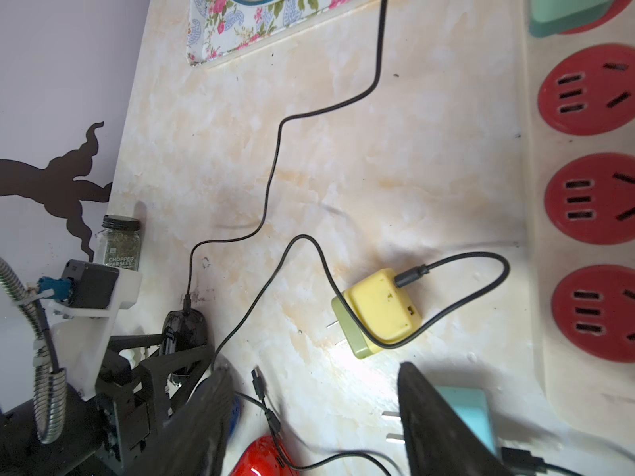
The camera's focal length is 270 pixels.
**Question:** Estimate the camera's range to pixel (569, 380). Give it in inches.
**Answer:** 4.9 in

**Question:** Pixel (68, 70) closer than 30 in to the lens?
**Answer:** yes

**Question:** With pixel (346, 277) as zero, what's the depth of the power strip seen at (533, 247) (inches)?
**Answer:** -3.2 in

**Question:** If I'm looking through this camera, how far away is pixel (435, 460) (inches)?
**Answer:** 2.9 in

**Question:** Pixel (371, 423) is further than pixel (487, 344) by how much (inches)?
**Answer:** 1.4 in

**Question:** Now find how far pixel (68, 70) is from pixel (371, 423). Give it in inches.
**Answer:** 24.0 in

